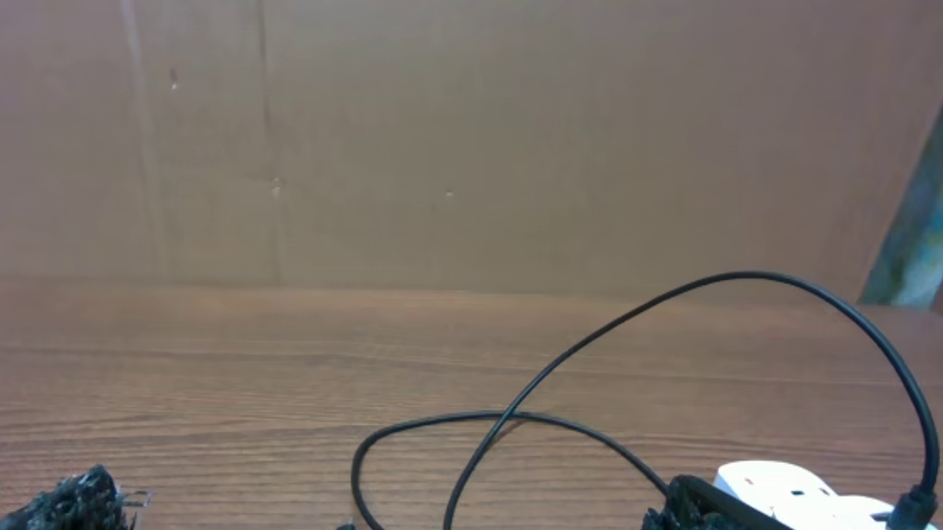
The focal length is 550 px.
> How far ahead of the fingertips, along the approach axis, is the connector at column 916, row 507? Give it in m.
0.119 m.
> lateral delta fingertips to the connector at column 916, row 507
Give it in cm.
23.8 cm to the right, more or less.
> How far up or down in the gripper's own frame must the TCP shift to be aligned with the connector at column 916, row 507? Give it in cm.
It's 12.0 cm down in the gripper's frame.
